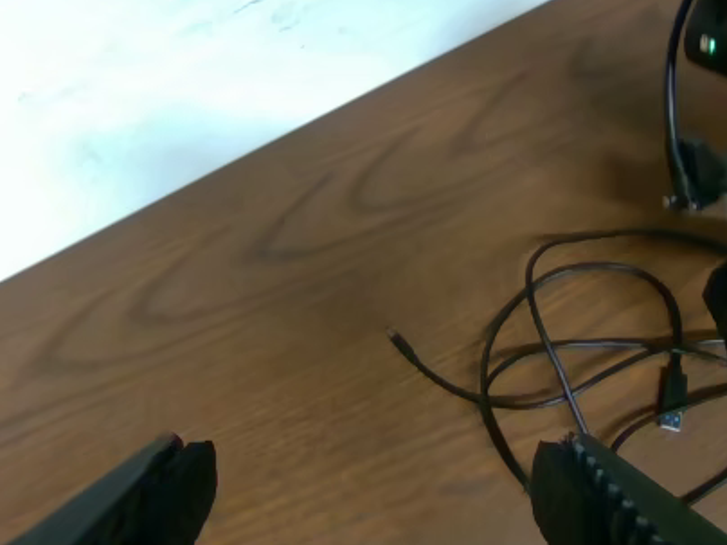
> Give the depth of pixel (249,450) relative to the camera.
About 0.427 meters.
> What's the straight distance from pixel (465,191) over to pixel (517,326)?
About 0.127 meters.
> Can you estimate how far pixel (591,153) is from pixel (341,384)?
About 0.284 meters.
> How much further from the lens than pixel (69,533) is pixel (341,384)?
About 0.375 meters.
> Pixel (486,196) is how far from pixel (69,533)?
About 0.455 meters.
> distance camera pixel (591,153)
About 0.490 meters.
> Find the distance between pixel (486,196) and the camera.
About 0.488 meters.
